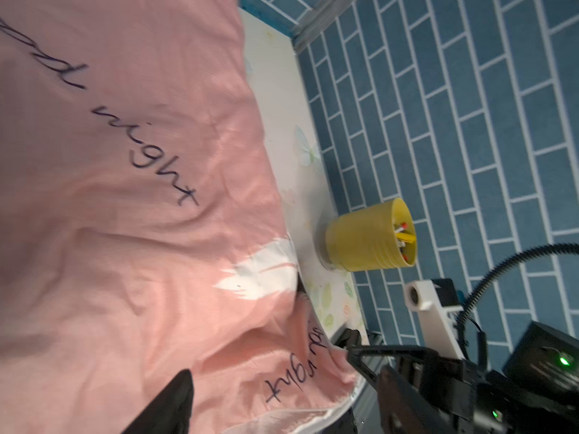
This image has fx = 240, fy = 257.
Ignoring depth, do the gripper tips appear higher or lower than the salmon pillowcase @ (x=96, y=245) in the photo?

lower

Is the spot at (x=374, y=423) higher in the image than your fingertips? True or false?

false

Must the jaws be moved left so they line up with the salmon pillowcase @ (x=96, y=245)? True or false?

true

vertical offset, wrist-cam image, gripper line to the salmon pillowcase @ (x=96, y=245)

up 1.1 centimeters

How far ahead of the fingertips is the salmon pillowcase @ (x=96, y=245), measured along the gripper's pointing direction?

6.4 centimeters

